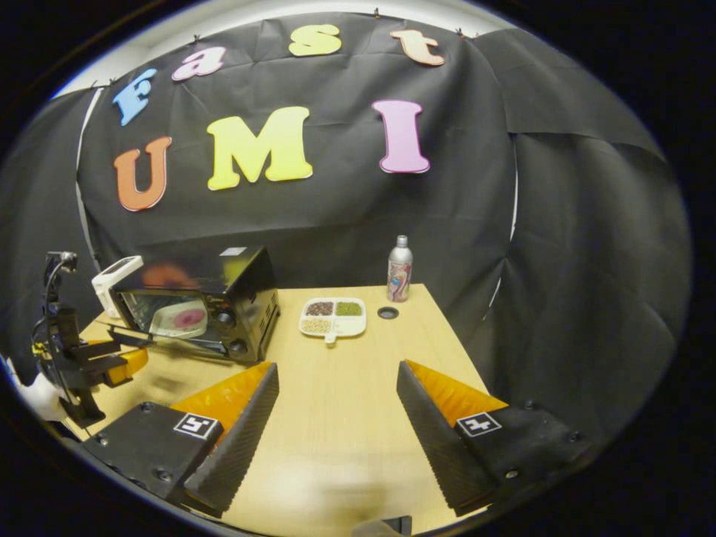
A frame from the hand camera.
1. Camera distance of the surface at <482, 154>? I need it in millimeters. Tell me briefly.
Approximately 671 mm.
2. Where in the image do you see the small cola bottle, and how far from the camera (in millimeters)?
I'd need a view that shows the small cola bottle, and this one doesn't.
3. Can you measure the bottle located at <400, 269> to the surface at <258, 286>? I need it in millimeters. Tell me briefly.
Roughly 345 mm.
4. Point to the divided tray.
<333, 316>
